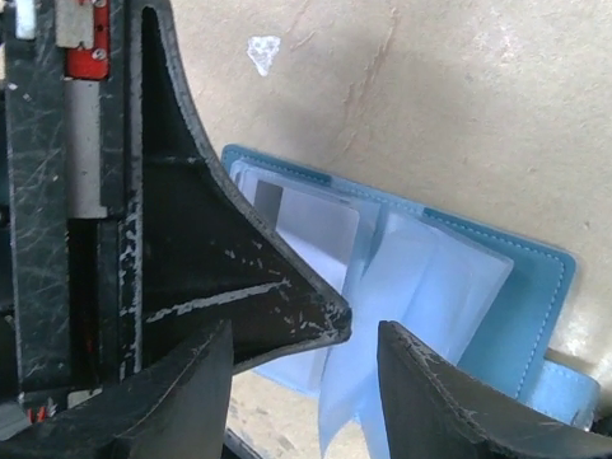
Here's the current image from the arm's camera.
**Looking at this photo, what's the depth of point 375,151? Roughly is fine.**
23 centimetres

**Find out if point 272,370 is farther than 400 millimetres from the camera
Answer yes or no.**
no

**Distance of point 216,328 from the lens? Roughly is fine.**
13 centimetres

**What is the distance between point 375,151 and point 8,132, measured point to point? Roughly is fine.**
15 centimetres

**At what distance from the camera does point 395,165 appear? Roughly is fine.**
22 centimetres

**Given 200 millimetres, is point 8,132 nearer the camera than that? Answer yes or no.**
yes

